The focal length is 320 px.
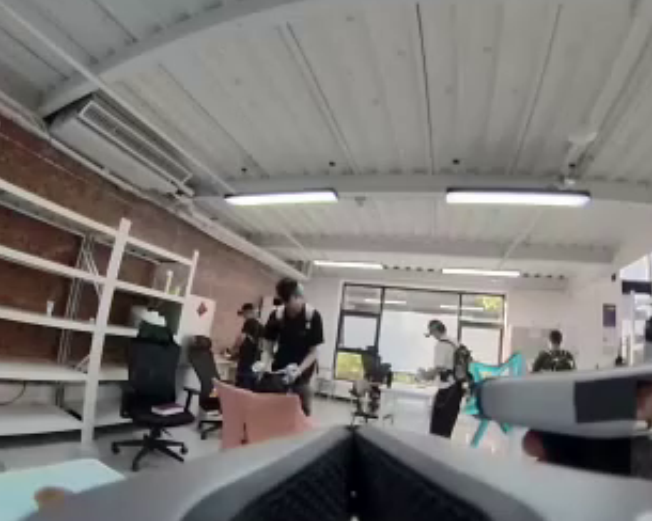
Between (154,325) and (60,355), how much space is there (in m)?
0.962

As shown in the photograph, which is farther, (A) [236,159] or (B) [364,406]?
(B) [364,406]

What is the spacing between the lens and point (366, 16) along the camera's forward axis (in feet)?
4.806

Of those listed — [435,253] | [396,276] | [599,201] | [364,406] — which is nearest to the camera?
[599,201]

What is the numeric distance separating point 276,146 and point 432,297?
3.422 m

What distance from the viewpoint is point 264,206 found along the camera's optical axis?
13.832ft

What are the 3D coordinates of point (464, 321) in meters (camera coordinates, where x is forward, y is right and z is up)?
(4.829, 2.215, -0.965)

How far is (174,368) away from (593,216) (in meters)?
4.620

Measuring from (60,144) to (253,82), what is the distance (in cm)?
188.7

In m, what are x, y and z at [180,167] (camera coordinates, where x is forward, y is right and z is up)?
(3.012, -1.435, 0.926)

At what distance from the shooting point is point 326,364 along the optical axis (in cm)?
501.3

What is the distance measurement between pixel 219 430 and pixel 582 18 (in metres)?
4.510

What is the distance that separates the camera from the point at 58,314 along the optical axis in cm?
250.6

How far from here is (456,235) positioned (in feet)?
13.778

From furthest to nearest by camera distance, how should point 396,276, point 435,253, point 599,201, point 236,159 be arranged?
point 396,276 → point 435,253 → point 236,159 → point 599,201

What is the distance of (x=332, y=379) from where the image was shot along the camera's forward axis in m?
4.953

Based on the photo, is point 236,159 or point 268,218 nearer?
point 236,159

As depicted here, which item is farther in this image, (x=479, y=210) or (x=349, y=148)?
(x=479, y=210)

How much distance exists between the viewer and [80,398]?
8.455ft

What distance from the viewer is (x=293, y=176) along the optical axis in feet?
10.857

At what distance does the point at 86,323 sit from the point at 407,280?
4.290m

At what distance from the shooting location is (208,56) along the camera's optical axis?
6.094ft

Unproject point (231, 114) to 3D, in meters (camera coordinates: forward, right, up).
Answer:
(2.441, -0.756, 1.177)
